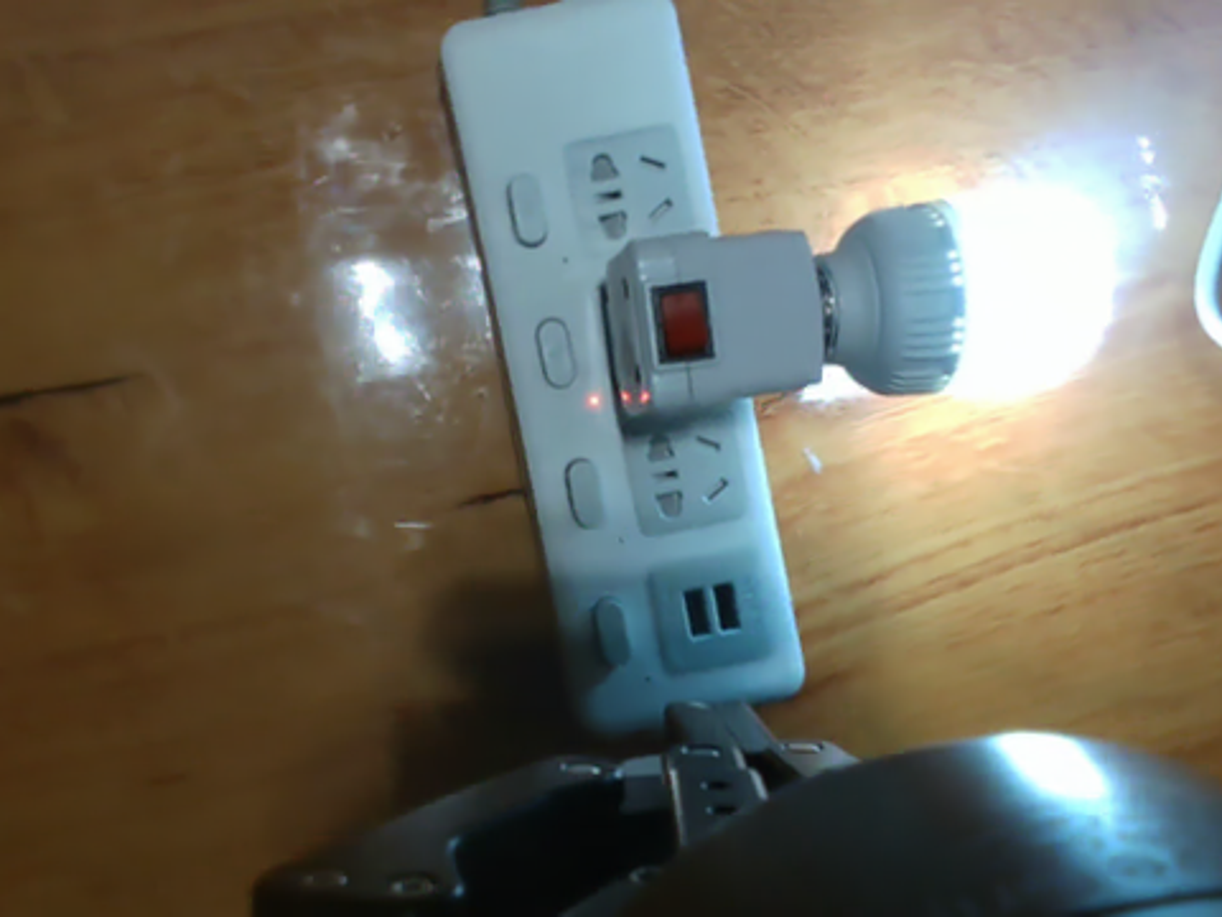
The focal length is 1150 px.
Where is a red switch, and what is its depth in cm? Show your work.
Location: (686, 319)
Edge pixels: (679, 287), (689, 360)
Size in the image = √((689 - 679)² + (360 - 287)²) = 74 px
True size ≈ 1.8 cm
Distance = focal length × true size / size in the image = 1150 × 1.8 / 74 = 28.0 cm
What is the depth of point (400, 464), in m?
0.368
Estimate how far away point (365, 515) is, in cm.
36.8
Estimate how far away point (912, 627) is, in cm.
37.9
